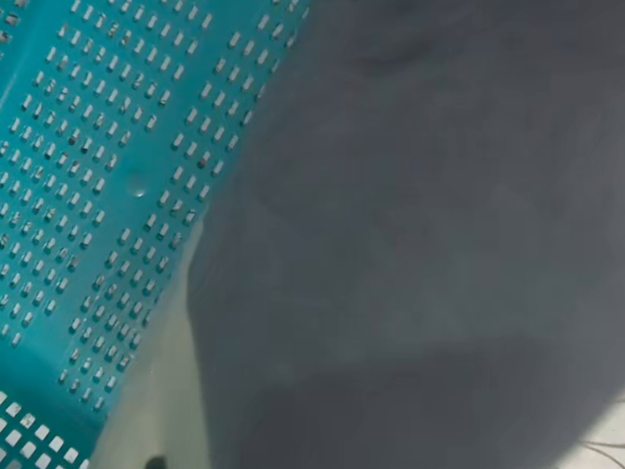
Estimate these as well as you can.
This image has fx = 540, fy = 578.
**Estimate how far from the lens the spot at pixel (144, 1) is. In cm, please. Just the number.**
28.1

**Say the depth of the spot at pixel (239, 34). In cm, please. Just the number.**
28.5

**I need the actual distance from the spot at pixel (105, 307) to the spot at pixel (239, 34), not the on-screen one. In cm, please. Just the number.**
16.6

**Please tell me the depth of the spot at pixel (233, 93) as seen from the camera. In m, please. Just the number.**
0.289

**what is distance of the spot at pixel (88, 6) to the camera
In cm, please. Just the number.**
28.0

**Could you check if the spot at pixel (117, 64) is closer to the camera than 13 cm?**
No

